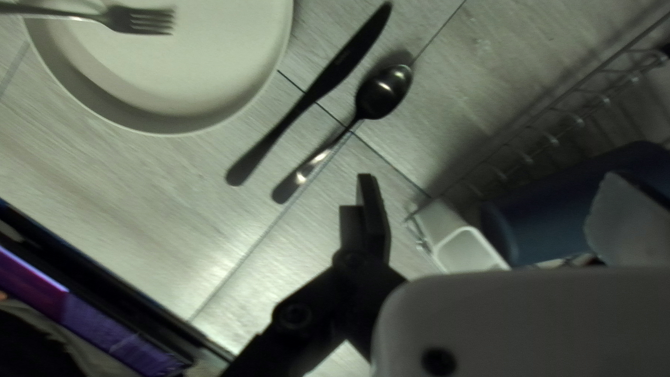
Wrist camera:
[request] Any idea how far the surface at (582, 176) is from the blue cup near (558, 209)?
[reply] 41 millimetres
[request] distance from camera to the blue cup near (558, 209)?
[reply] 315 millimetres
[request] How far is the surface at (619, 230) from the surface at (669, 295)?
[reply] 67 millimetres
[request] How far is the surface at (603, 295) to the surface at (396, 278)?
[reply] 46 millimetres
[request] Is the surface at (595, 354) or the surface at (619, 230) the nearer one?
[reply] the surface at (595, 354)
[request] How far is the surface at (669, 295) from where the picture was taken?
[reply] 78 millimetres
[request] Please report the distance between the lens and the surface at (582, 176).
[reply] 326 millimetres
